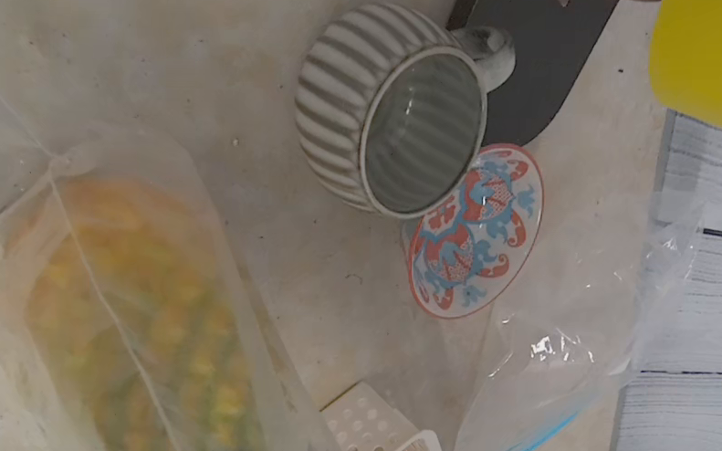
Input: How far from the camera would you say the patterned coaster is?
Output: ~45.4 cm
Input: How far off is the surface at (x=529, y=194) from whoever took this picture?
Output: ~46.0 cm
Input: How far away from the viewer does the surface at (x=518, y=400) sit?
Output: ~62.5 cm
